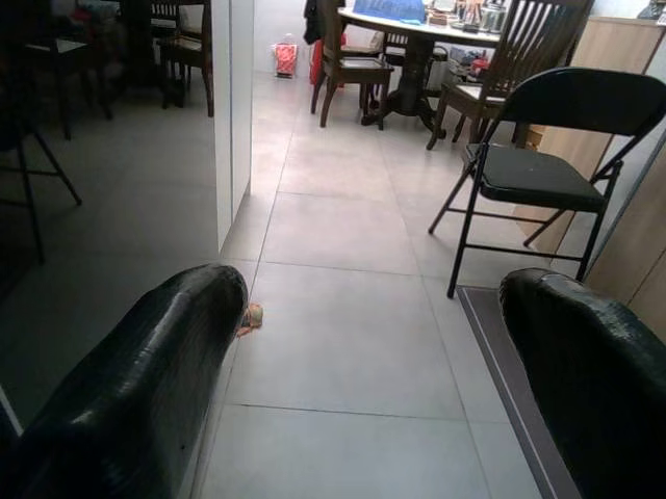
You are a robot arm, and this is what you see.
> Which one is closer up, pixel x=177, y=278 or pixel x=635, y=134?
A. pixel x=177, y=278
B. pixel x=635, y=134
A. pixel x=177, y=278
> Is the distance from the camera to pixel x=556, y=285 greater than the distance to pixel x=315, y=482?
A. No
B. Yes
A. No
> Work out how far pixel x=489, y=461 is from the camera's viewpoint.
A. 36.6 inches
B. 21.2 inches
A. 36.6 inches
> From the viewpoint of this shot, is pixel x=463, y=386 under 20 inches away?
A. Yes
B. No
B. No
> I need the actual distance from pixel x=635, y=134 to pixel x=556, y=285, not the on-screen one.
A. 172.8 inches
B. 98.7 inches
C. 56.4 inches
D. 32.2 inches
C. 56.4 inches
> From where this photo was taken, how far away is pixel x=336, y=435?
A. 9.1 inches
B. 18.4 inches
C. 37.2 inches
C. 37.2 inches
